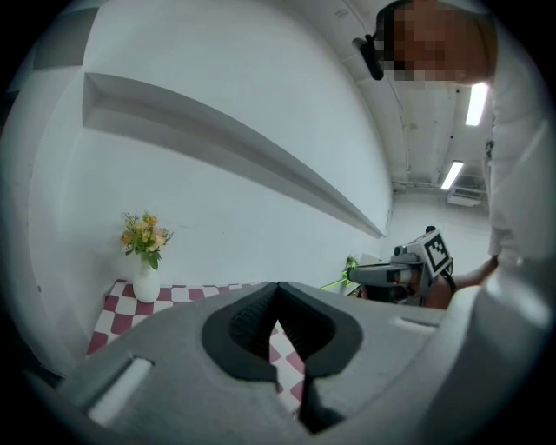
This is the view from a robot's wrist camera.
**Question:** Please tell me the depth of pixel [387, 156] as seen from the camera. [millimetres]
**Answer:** 2318 mm

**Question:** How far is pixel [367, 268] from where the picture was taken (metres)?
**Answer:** 0.191 m

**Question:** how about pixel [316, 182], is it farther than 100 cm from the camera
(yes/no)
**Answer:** no

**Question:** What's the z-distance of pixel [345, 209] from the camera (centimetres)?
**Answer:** 137.3 cm

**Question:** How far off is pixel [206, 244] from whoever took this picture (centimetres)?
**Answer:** 55.6 cm

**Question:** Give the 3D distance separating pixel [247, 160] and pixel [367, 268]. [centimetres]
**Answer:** 65.0 cm

